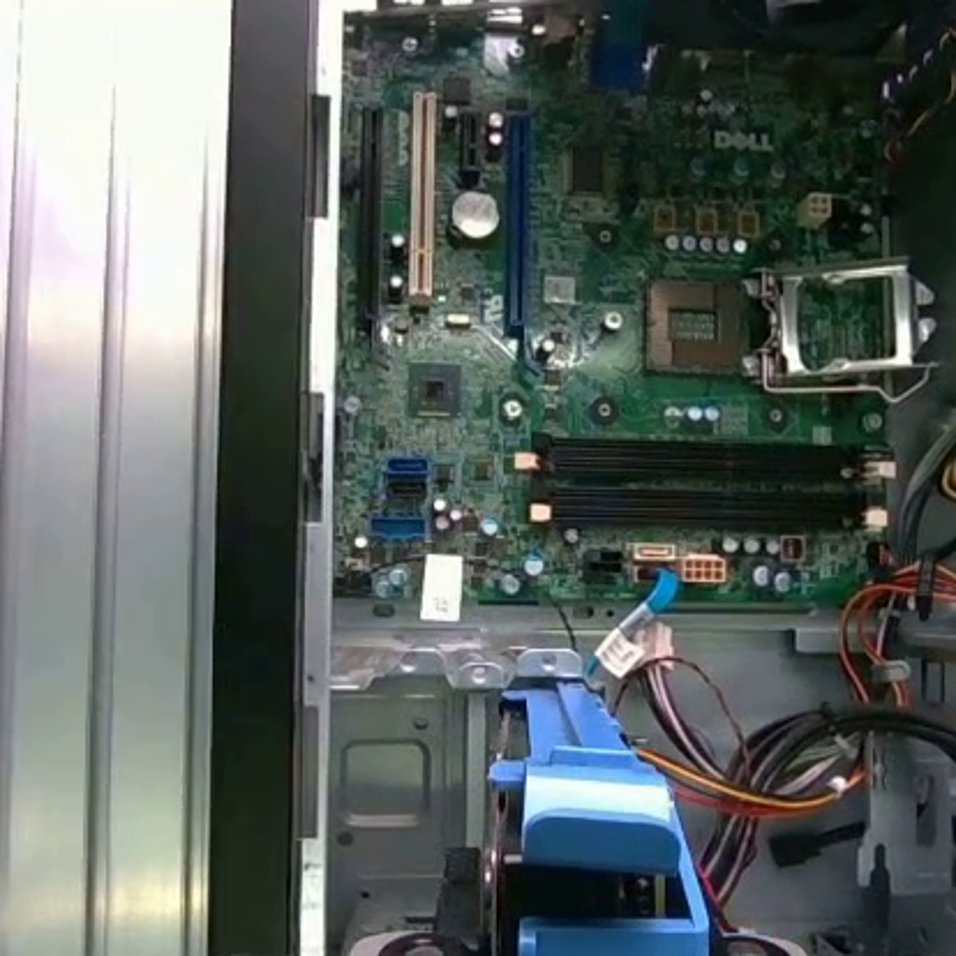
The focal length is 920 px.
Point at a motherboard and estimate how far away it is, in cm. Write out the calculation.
Position in the image: (566, 243)
Edge pixels: (608, 600), (620, 92)
Apparent size = √((620 − 608)² + (600 − 92)²) = 508 px
Physical size ≈ 21.9 cm
Distance from the camera = focal length × physical size ÷ apparent size = 920 × 21.9 ÷ 508 = 39.7 cm
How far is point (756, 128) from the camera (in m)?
0.397
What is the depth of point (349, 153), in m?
0.377
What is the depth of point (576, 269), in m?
0.386
